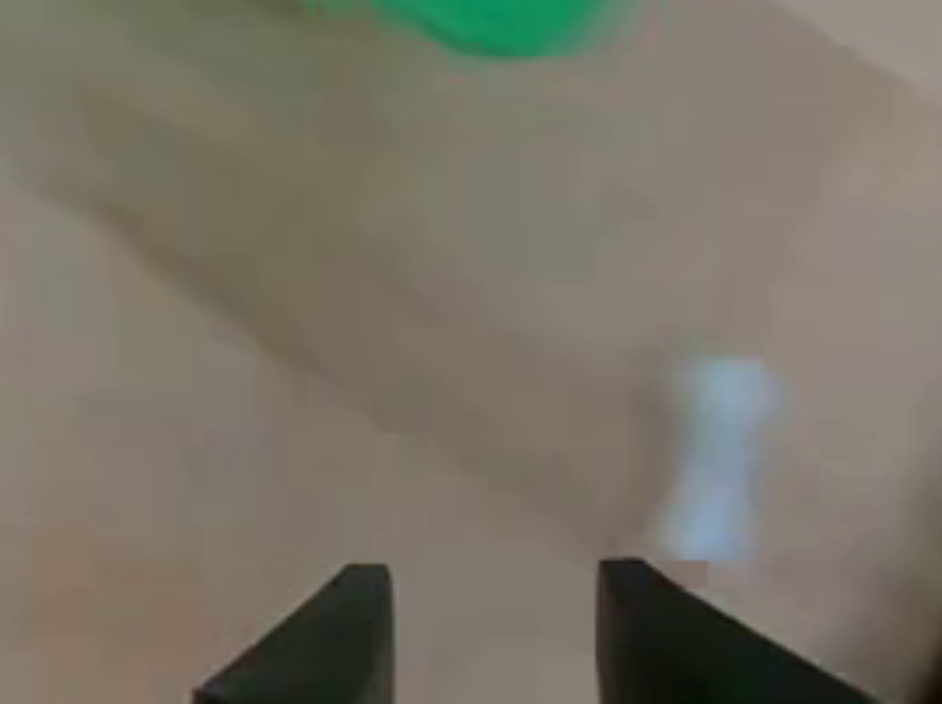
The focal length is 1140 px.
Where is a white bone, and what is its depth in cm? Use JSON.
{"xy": [712, 460], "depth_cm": 13.9}
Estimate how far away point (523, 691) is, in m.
0.138
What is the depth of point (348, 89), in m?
0.130
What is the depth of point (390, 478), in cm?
13.4
